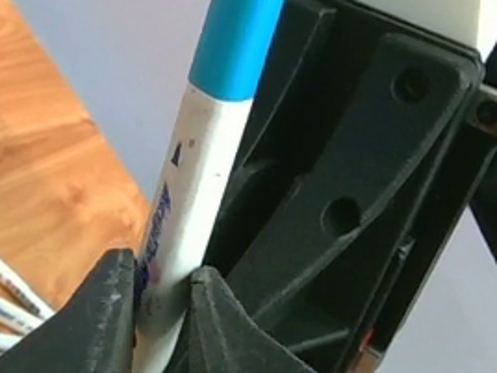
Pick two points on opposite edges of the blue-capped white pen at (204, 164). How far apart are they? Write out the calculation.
Physical span ≈ 1.2 cm
Opposite edges: (168, 153), (230, 172)
Span in pixels = √((230 − 168)² + (172 − 153)²) = 65 px
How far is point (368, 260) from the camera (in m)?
0.178
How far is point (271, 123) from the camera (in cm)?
17.5
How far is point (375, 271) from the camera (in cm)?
17.9
